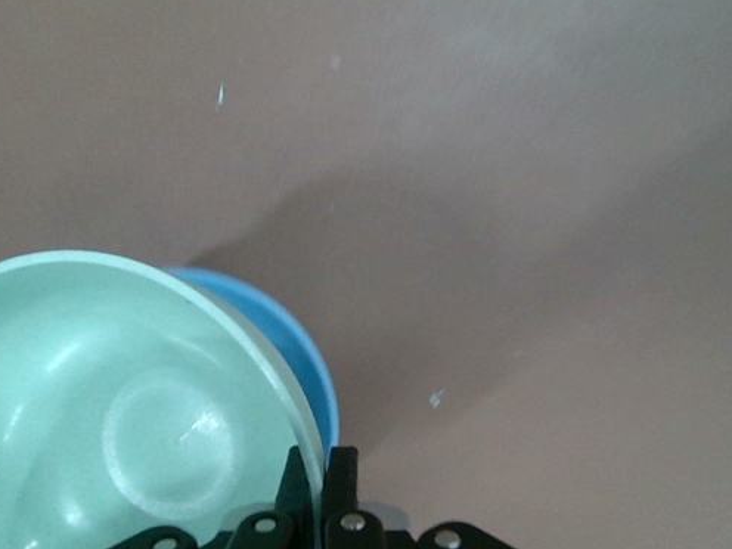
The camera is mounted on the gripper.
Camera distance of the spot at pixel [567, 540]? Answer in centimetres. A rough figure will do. 30 centimetres
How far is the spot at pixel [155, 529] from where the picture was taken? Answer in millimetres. 112 millimetres
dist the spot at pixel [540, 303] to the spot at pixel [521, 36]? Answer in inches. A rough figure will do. 5 inches
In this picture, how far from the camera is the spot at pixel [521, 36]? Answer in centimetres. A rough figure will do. 27 centimetres
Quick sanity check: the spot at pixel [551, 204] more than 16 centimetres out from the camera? yes
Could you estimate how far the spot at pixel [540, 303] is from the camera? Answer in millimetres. 285 millimetres
